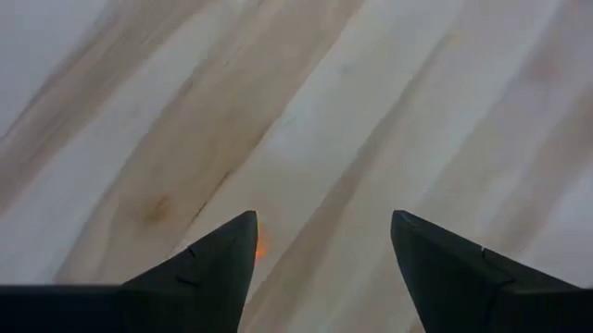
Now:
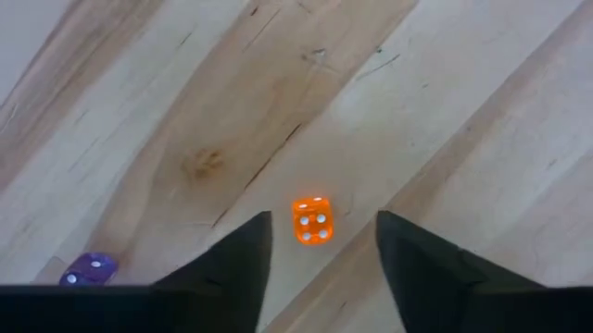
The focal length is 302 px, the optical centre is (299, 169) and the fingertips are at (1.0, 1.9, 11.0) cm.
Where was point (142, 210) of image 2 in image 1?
[101, 257]
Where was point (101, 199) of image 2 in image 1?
[62, 251]
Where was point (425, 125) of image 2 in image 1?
[326, 158]
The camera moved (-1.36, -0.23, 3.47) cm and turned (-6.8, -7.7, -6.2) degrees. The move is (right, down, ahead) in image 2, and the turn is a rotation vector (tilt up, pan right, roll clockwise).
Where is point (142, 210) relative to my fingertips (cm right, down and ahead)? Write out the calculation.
Same point in image 1: (101, 257)
Lens distortion: small
Corrected for the turn = (101, 257) rotated by (6.8, 7.7, 6.2) degrees = (153, 197)
Parallax in y = 197 - 210 = -13 px
Pixels from centre = 197 - 169 = 28 px
Depth = (focal length * move down - pixels from centre * move ahead) / parallax = (302 * (-0.23) - 28 * 3.47) / (-13) = (-69.46 - 97.16) / (-13) = -166.62 / (-13) = 12.8 cm
Right of the camera = (x - centre x) * depth / focal length = (142 - 299) * 12.8 / 302 = -6.7 cm
Down from the camera = (y - centre y) * depth / focal length = (210 - 169) * 12.8 / 302 = 1.7 cm
Offset = (right, down, depth) - fingertips = (-6.7, 1.7, 12.8) - (1.0, 1.9, 11.0) = (-7.7, -0.2, 1.8) cm
Would closing now pinch that exact spot? no
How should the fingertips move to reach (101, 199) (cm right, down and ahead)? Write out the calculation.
Same point in image 1: (62, 251)
Lens distortion: small, but the point shifts too little to triangulate reliably
Depth: about 11.8 cm
Right of the camera = (x - centre x) * depth / focal length = (101 - 299) * 11.8 / 302 = -7.7 cm
Down from the camera = (y - centre y) * depth / focal length = (199 - 169) * 11.8 / 302 = 1.2 cm
Offset = (right, down, depth) - fingertips = (-7.7, 1.2, 11.8) - (1.0, 1.9, 11.0) = (-8.7, -0.7, 0.8) cm
Would closing now pinch that exact spot? no
